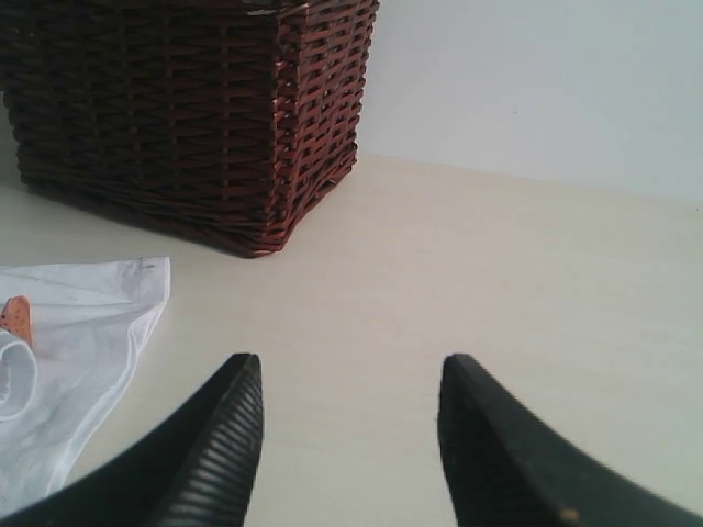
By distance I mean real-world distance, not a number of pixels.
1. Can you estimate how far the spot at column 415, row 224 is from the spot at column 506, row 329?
Approximately 16.0 centimeters
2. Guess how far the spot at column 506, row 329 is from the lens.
Approximately 41.8 centimeters
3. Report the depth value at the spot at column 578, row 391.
Approximately 37.1 centimeters
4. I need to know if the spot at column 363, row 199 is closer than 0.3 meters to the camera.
No
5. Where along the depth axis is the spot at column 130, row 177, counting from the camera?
Approximately 46.3 centimeters
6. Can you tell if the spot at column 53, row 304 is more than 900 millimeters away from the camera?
No
